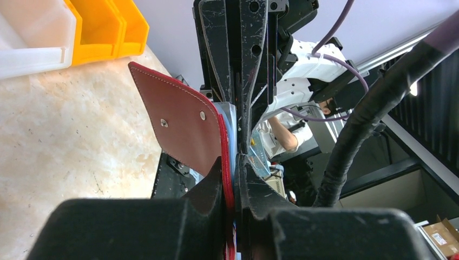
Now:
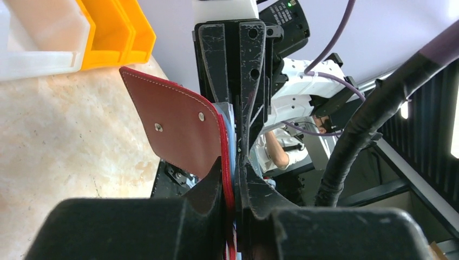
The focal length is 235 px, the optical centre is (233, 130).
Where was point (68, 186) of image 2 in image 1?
[67, 182]
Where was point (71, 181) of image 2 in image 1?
[70, 177]
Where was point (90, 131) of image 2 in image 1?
[86, 126]
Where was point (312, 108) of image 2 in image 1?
[311, 93]
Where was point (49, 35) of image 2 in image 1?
[36, 31]
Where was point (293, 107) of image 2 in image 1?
[292, 93]
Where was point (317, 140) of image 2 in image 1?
[323, 124]
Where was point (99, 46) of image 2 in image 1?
[89, 40]
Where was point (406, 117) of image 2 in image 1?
[415, 94]
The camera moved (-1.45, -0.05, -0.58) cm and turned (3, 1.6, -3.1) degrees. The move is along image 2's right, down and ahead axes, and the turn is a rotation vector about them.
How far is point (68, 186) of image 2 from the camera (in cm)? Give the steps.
Match in image 1: (67, 182)
Lens distortion: small
Corrected for the turn = (67, 182) rotated by (-3, -1.6, 3.1) degrees = (52, 187)
Shift in x = 52 - 68 = -16 px
Pixels from centre = 52 - 233 = -181 px
Depth = (focal length * move right - pixels from centre * move ahead) / shift = (235 * (-1.45) - (-181) * (-0.58)) / (-16) = (-340.75 - 104.98) / (-16) = -445.73 / (-16) = 27.9 cm
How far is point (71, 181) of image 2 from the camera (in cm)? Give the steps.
Match in image 1: (70, 177)
Lens distortion: small
Corrected for the turn = (70, 177) rotated by (-3, -1.6, 3.1) degrees = (55, 182)
Shift in x = 55 - 71 = -16 px
Pixels from centre = 55 - 233 = -178 px
Depth = (focal length * move right - pixels from centre * move ahead) / shift = (235 * (-1.45) - (-178) * (-0.58)) / (-16) = (-340.75 - 103.24) / (-16) = -443.99 / (-16) = 27.7 cm
